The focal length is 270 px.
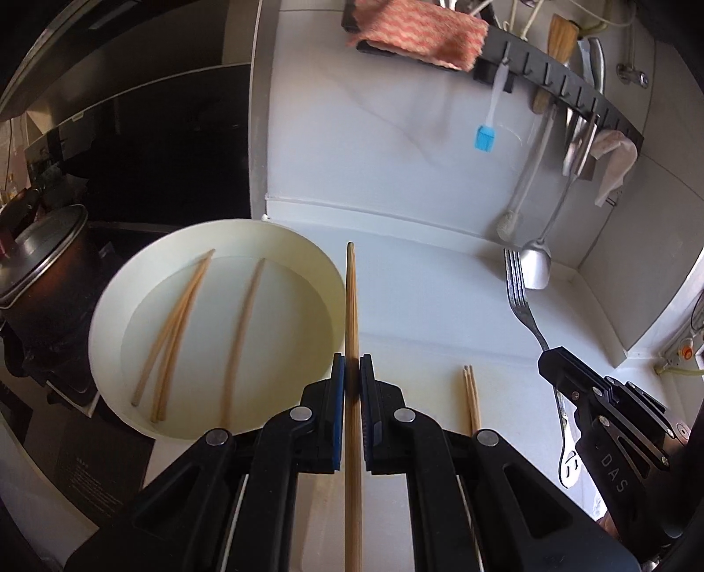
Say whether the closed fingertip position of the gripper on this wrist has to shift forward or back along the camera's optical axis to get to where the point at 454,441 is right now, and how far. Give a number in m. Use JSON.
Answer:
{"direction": "back", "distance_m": 0.060}

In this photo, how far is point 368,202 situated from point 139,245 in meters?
0.451

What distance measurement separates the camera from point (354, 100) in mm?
347

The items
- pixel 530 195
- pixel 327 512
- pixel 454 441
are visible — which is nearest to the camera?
pixel 454 441

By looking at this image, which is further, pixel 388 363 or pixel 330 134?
pixel 330 134

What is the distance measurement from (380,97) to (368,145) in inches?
3.51

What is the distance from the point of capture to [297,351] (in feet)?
0.909

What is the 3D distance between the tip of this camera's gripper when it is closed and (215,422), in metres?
0.166

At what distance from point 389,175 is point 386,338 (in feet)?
0.935

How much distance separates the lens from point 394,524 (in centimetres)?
17.1

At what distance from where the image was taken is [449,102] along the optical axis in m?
0.331

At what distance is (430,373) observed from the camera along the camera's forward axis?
0.960ft

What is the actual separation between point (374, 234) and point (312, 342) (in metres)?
0.284

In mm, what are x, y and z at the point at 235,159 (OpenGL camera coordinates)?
(-176, 205, -345)

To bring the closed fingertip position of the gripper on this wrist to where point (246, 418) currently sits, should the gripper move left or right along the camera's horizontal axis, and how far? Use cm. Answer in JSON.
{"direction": "left", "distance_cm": 9.6}

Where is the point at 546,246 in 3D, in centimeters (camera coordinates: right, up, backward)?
(38.0, 9.4, -42.3)

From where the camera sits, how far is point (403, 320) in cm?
35.6

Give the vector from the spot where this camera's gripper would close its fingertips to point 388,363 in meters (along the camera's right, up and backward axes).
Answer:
(0.042, -0.043, -0.166)

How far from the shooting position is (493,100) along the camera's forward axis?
275mm

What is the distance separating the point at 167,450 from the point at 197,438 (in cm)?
5.2

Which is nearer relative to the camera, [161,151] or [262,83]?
[262,83]

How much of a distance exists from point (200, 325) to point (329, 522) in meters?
0.246

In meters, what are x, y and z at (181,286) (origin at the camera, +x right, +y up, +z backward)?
(-0.227, 0.011, -0.310)

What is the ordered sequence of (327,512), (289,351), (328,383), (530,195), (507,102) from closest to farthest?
(328,383) → (327,512) → (289,351) → (507,102) → (530,195)

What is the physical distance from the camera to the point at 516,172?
39.4 cm

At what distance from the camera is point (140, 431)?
13.3 cm
